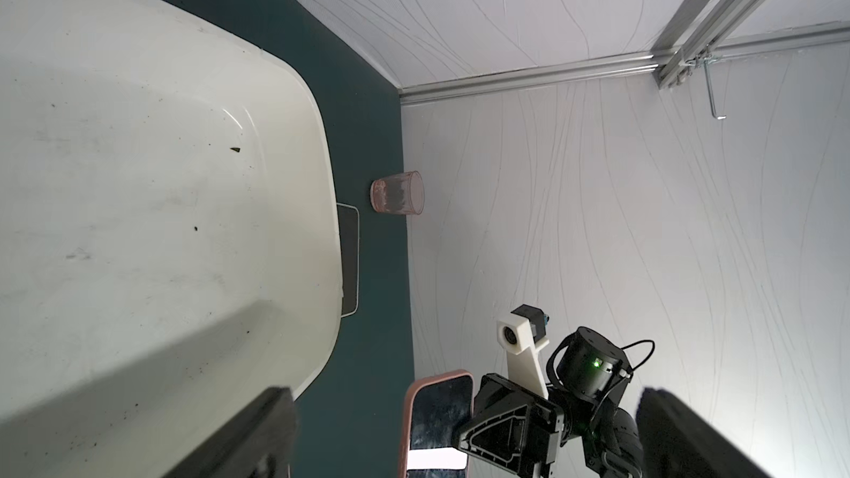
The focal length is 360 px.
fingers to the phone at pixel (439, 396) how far About 23.9cm from the phone at pixel (439, 396).
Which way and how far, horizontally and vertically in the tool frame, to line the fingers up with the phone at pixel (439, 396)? It's 2.4cm left and 18.9cm down in the gripper's frame.
